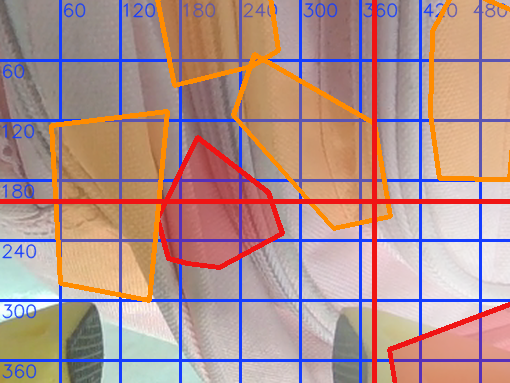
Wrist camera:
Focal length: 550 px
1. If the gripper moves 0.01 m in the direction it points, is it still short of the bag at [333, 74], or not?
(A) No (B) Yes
(B)
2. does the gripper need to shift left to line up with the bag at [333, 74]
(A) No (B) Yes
(A)
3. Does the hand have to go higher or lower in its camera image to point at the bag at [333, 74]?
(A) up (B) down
(A)
